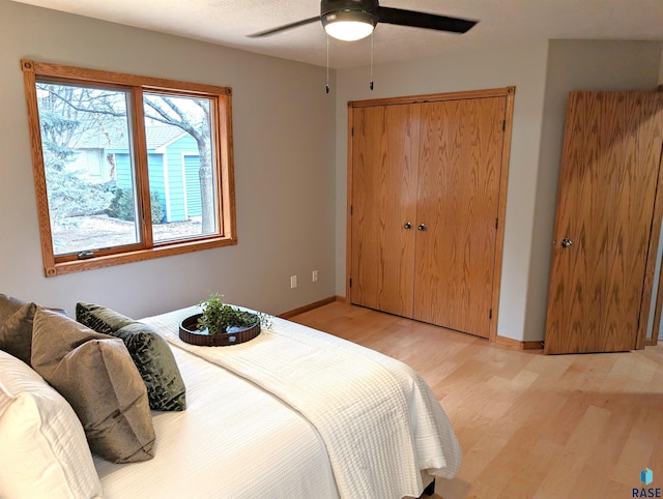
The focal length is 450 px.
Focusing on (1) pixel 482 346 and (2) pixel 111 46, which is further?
(1) pixel 482 346

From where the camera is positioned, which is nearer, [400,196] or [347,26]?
[347,26]

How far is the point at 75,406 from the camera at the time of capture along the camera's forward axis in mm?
1292

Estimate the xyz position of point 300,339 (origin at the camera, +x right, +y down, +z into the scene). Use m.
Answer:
(-0.15, 0.44, 2.22)

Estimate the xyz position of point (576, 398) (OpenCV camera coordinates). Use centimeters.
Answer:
(158, 96, 290)

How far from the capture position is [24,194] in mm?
2619

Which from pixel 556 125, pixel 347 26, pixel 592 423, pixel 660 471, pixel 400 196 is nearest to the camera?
pixel 347 26

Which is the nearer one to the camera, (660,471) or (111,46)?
(660,471)

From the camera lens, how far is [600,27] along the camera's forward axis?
2.93 meters

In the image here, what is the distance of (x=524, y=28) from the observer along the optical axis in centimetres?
297

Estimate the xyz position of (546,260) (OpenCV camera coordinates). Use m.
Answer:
(1.69, 0.09, 3.54)

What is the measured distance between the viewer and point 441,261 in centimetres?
401

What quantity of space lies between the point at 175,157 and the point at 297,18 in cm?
138

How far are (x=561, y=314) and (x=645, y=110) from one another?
1.60m

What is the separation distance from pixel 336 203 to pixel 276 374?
3027 mm

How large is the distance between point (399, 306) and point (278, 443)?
307 centimetres

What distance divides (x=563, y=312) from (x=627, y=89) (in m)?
1.73

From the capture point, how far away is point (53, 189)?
2.81 m

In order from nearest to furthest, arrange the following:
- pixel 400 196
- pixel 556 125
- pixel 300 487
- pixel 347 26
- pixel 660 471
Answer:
pixel 300 487 < pixel 347 26 < pixel 660 471 < pixel 556 125 < pixel 400 196

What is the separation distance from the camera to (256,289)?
401 cm

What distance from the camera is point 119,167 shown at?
10.2 ft

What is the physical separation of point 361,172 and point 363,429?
3.16 metres

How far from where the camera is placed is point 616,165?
3.32m
